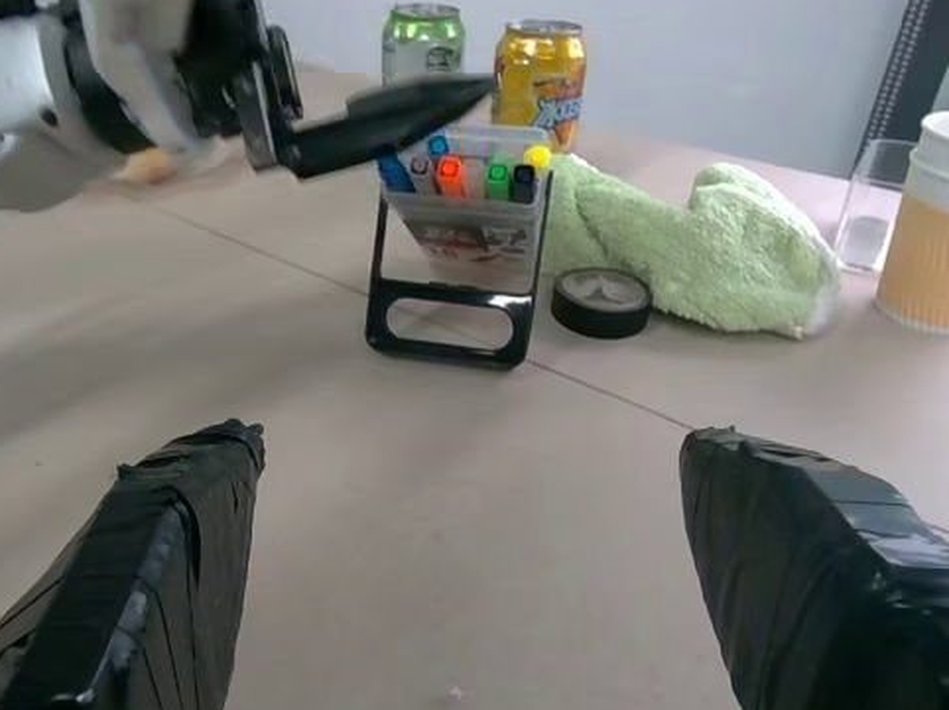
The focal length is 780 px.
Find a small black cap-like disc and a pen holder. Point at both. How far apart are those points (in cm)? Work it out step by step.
Small black cap-like disc: at (601, 301), depth: about 37.5 cm
Pen holder: at (455, 252), depth: about 38.6 cm
Gap in the image plane: about 7.4 cm
Depth gap = 38.6 - 37.5 = 1.1 cm
Total distance = sqrt(gap in the image plane^2 + depth gap^2) = sqrt(7.4^2 + 1.1^2) = 7.5 cm
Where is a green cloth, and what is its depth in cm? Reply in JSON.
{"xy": [694, 248], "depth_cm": 37.7}
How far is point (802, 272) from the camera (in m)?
0.38
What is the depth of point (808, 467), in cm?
7.8
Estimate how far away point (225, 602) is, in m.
0.08
